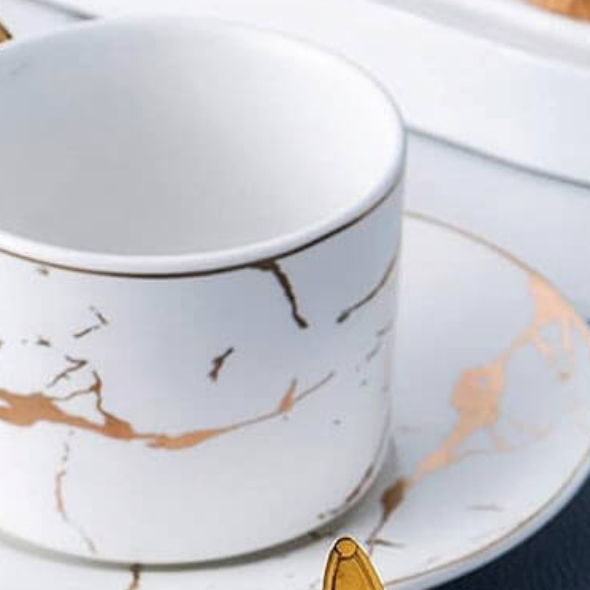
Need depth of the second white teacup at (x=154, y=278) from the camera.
Approx. 0.634 metres
